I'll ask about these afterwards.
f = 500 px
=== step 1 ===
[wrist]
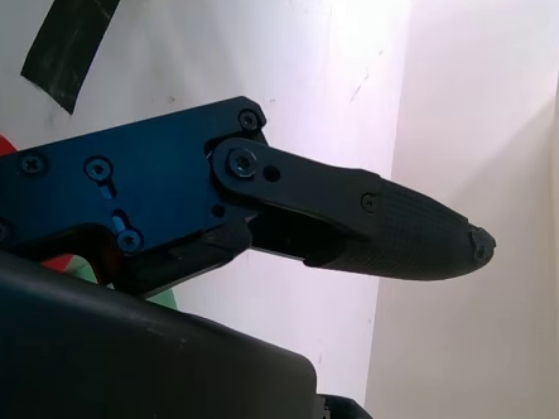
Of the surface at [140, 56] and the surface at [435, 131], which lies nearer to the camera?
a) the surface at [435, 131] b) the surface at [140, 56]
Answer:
b)
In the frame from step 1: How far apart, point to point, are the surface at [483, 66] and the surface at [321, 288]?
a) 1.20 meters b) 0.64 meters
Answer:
b)
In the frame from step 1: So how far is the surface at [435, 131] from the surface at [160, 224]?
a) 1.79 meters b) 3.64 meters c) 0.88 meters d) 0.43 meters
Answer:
c)
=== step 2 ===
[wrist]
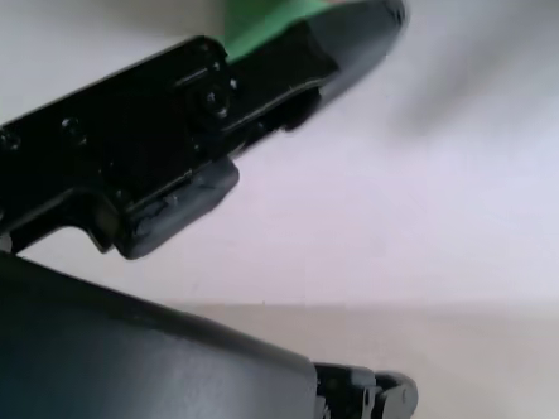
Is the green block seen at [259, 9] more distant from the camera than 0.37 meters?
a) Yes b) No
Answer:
b)
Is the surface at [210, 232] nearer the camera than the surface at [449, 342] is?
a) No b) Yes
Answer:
b)
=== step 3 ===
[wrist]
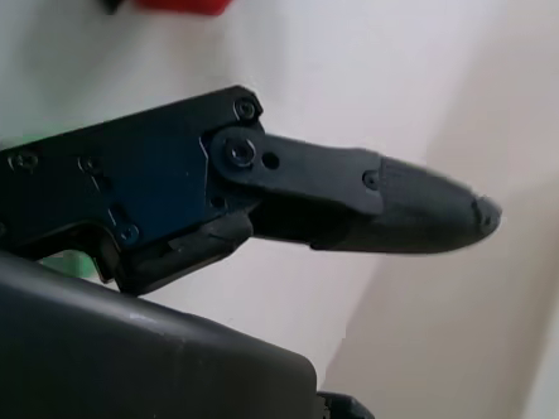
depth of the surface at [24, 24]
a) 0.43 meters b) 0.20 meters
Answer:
b)
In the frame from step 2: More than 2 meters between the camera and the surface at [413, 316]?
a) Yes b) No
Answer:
b)
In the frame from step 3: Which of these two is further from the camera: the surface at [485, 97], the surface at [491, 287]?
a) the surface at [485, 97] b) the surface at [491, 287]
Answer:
a)
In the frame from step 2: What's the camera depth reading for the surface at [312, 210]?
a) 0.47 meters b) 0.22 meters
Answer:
a)
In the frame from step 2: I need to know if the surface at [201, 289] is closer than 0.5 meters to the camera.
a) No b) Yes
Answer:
a)
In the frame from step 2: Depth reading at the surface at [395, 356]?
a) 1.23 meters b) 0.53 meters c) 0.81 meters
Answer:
c)
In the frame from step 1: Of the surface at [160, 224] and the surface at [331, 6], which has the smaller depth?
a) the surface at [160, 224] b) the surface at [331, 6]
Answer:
a)
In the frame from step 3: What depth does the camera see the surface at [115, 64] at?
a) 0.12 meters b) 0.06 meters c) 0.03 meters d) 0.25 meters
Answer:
d)
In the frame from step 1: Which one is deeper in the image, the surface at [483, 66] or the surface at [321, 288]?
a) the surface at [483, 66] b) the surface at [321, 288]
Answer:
a)
